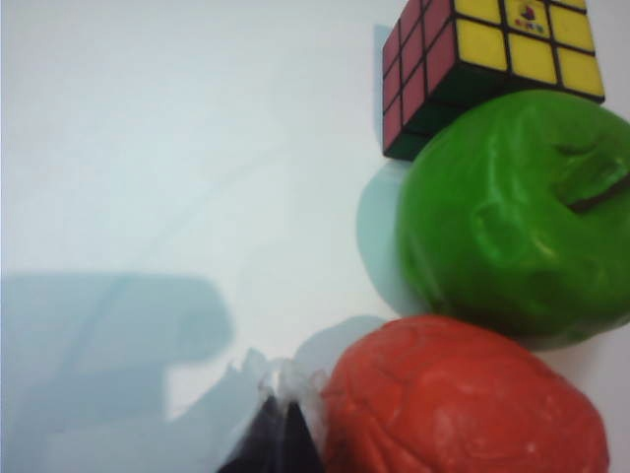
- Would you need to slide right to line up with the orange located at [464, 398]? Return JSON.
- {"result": true}
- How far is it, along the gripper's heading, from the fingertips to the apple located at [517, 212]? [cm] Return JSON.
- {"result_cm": 3.7}
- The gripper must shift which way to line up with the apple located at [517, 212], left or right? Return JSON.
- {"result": "right"}
